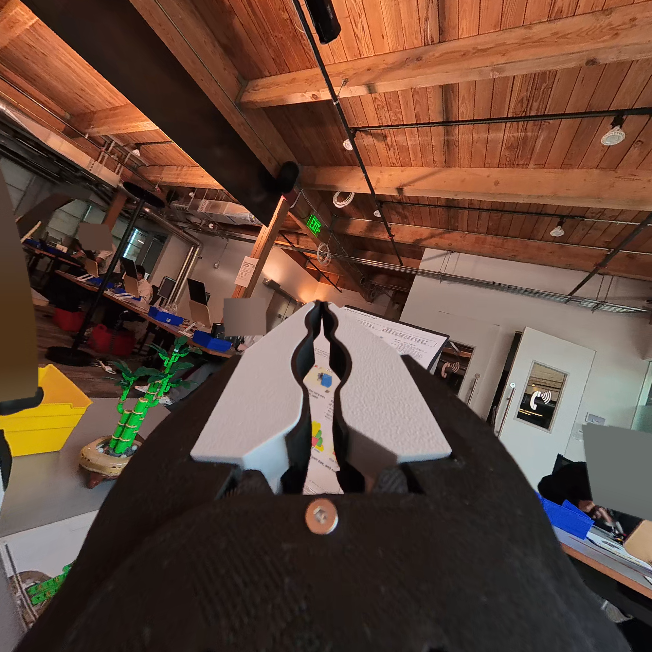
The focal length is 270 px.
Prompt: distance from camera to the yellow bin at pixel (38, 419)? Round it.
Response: 0.5 metres.

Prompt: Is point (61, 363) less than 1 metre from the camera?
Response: No.

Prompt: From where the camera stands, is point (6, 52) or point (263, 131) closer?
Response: Point (263, 131).

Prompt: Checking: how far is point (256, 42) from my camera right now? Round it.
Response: 2.5 metres.

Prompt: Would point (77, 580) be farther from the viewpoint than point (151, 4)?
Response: No.

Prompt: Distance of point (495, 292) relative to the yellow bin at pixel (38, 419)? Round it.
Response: 4.9 metres.

